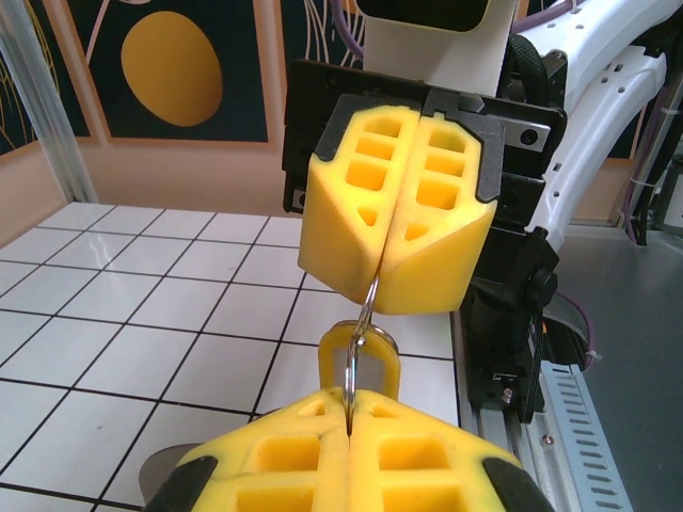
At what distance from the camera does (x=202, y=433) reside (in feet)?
1.30

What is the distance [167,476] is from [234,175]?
54.7 centimetres

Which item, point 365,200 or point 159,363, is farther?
point 159,363

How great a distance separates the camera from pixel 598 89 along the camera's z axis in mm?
382

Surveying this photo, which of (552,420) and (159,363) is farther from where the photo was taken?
(159,363)

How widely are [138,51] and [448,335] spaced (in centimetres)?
66.3

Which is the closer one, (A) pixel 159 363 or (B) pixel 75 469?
(B) pixel 75 469

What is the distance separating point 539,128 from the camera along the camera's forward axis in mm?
151

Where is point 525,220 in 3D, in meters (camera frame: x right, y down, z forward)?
(0.072, -0.015, 0.162)

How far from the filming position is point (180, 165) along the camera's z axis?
79.4cm

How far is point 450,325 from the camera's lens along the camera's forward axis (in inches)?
20.34

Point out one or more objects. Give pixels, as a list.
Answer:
- key [361, 360]
- keyring [369, 307]

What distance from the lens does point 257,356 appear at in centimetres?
47.5

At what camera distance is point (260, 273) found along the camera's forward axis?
605 mm

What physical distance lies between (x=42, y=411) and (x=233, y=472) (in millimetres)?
471

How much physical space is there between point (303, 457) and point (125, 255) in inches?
26.03

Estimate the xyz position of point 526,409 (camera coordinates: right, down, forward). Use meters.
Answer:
(0.179, 0.144, 0.400)

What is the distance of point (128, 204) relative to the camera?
86.0 centimetres
